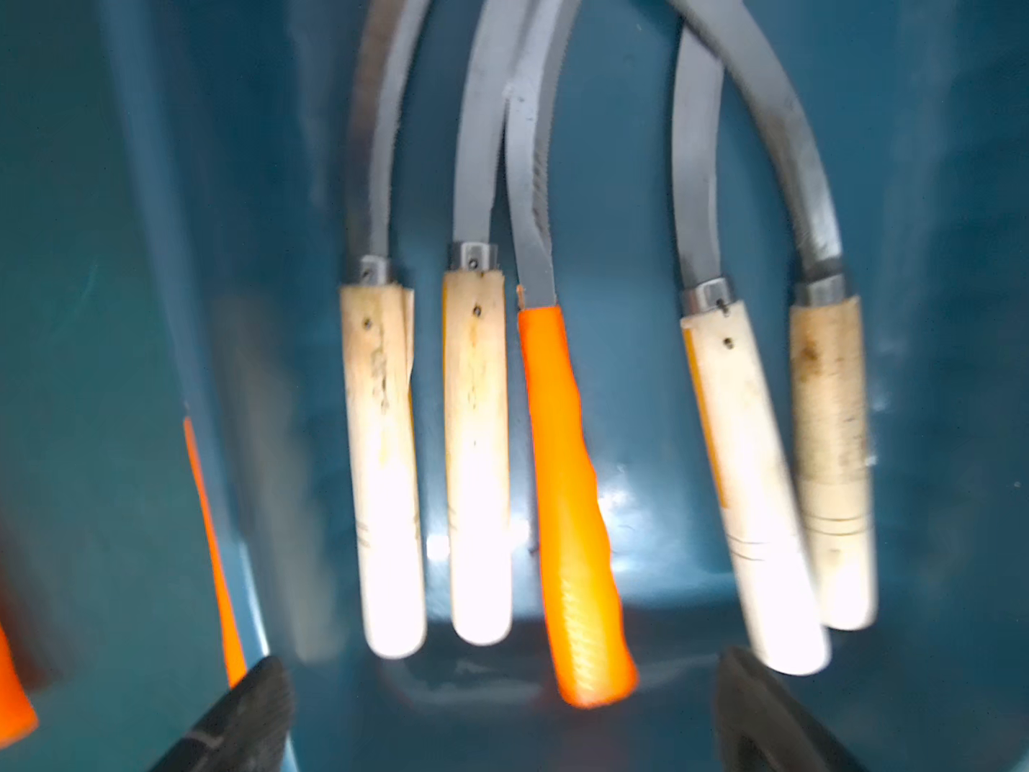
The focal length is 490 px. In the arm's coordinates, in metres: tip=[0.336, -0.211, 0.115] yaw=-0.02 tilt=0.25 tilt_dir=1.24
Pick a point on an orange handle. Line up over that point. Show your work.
Orange handle: at (593, 661)
Going straight down, the gripper lands at: (467, 521)
Gap right in the picture ≈ 0.047 m
Gap up in the picture ≈ -0.055 m
Picture right, in the arm's axes = (cos(yaw), sin(yaw)) = (cos(-0.02), sin(-0.02)) = (1.000, -0.020)
Picture up, in the arm's axes = (-sin(yaw), cos(yaw)) = (0.020, 1.000)
Move = gap right × picture right + gap up × picture up = 0.047 × (1.000, -0.020) + (-0.055) × (0.020, 1.000) = (0.046, -0.056) m
New position = tip + move = (0.336, -0.211) + (0.046, -0.056) = (0.382, -0.267) m
Distance to move = √(0.046² + (-0.056)²) = 0.072 m
Lined up before the move (within 0.02 m)? 0.072 ≥ 0.02, so no
